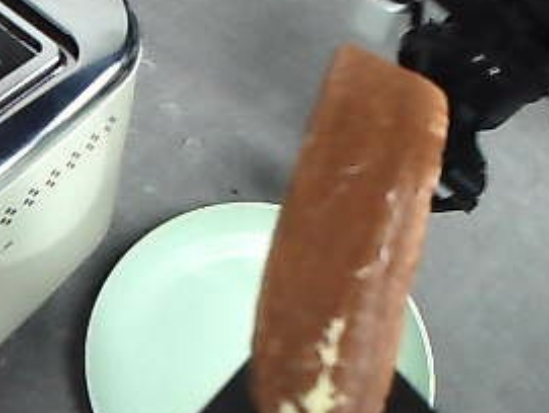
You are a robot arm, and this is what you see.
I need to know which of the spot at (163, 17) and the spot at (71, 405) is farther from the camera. The spot at (163, 17).
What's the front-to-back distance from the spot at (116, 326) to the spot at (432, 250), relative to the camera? About 8.9cm.
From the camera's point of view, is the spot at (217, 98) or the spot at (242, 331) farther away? The spot at (217, 98).
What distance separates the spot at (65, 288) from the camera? About 55.4cm.
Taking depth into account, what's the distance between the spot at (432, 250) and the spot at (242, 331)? About 15.1cm.
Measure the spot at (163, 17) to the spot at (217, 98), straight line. About 8.2cm.
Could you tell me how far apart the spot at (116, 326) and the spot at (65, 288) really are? About 4.1cm.
